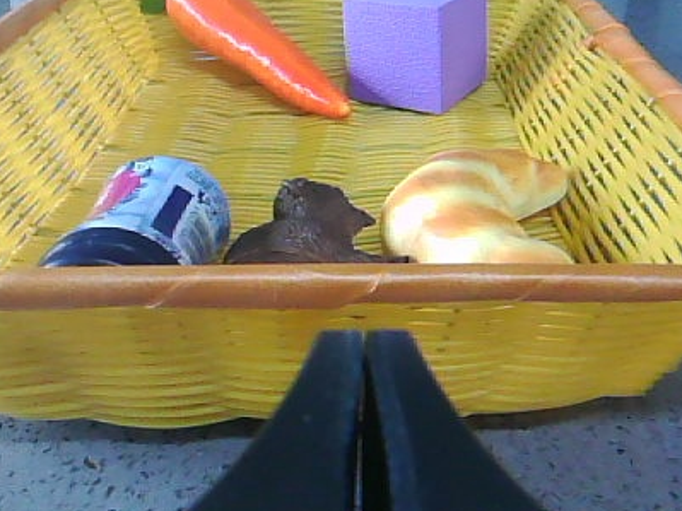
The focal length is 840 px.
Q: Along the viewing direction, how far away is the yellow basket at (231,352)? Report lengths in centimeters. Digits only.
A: 22.1
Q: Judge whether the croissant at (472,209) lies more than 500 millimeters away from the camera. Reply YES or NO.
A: NO
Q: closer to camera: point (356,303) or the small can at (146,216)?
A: point (356,303)
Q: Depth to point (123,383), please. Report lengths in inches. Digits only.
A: 9.2
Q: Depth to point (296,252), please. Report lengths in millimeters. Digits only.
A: 263
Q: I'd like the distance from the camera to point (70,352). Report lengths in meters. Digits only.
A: 0.218
